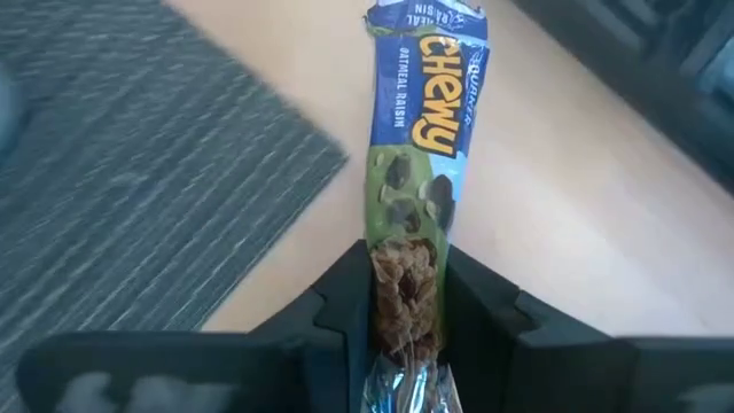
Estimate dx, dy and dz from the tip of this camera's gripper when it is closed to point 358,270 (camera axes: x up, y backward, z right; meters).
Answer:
(0.004, 0.023, -0.013)

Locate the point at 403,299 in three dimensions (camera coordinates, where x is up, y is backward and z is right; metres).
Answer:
(-0.021, -0.084, 0.008)

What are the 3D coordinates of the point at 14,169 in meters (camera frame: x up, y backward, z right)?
(0.013, -0.123, -0.119)

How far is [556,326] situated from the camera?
63 mm

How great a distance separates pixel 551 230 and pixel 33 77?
0.631 feet

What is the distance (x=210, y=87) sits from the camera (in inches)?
5.21

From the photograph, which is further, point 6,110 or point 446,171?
point 6,110

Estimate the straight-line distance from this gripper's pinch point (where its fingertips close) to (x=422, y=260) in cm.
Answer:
2.5

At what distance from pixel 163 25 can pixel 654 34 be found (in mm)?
179

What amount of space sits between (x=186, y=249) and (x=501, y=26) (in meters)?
0.145

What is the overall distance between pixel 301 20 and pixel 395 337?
118mm

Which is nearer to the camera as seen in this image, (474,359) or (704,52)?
(474,359)

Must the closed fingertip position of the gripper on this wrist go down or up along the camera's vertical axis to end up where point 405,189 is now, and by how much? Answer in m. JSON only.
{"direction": "up", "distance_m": 0.023}

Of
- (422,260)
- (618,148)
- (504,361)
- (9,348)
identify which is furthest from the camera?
(618,148)

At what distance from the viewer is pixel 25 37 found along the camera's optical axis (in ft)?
0.419

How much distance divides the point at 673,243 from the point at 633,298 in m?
0.028

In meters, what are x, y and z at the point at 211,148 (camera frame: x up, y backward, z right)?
(0.021, -0.130, -0.055)

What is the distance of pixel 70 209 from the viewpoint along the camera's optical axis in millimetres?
123

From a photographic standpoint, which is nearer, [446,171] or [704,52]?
[446,171]

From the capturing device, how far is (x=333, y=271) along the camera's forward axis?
86mm

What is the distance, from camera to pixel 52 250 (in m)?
0.121

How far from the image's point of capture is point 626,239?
0.140 metres

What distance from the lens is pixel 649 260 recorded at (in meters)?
0.140

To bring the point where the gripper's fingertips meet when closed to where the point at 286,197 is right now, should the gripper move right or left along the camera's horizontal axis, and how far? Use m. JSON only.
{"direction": "left", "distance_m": 0.040}

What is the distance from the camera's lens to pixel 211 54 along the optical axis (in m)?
0.134

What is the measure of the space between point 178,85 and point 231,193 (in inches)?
1.72

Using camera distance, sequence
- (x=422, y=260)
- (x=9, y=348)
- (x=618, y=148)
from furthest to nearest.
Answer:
1. (x=618, y=148)
2. (x=9, y=348)
3. (x=422, y=260)
